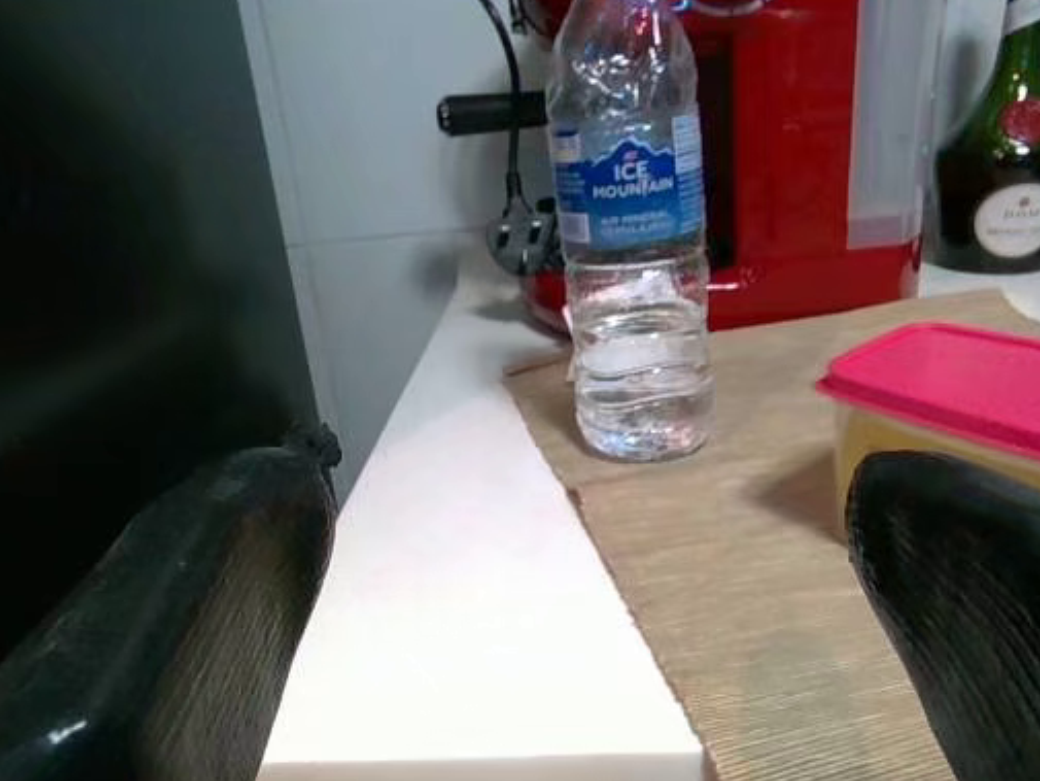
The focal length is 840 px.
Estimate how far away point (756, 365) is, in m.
0.457
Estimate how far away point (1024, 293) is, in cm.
57.1
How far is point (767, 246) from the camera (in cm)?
50.9
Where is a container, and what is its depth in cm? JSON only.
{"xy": [1020, 406], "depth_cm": 23.5}
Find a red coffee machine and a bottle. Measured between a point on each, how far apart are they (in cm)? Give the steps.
Red coffee machine: pixel (810, 5), depth ≈ 45.4 cm
Bottle: pixel (622, 93), depth ≈ 31.4 cm
Offset across the image ≈ 15.5 cm
Depth offset = 45.4 − 31.4 = 14.0 cm
Straight-line distance = √(offset across the image² + depth offset²) = √(15.5² + 14.0²) = 20.9 cm
